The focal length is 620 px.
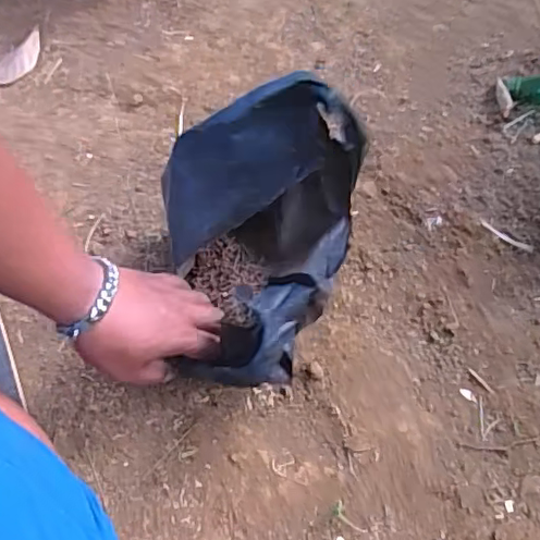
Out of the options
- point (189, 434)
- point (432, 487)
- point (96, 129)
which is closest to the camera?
point (432, 487)

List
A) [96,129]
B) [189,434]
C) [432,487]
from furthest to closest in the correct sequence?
[96,129] > [189,434] > [432,487]

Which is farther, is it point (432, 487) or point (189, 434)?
point (189, 434)

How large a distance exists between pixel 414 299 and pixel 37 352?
1.249ft

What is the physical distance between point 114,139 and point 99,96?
3.08 inches

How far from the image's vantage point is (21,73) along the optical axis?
2.710ft

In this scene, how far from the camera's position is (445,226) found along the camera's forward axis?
634 mm

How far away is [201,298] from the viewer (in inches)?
22.22

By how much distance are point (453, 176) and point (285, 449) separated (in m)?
0.336

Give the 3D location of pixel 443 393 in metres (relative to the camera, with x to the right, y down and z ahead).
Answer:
(0.160, 0.114, 0.553)

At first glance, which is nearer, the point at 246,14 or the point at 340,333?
the point at 340,333

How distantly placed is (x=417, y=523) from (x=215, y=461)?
186 mm

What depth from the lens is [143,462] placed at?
0.560 metres

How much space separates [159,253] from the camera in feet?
2.223

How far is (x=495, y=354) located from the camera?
56.3 cm

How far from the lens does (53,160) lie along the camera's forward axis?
76.5cm

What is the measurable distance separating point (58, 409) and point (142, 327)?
175 millimetres

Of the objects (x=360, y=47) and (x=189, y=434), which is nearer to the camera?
(x=189, y=434)

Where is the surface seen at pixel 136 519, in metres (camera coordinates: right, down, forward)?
(-0.116, 0.219, 0.536)

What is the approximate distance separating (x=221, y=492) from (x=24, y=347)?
0.257 meters

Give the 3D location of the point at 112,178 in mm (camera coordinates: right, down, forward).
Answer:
(-180, -103, 744)

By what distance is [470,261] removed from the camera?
1.997 ft

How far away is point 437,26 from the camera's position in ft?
2.651
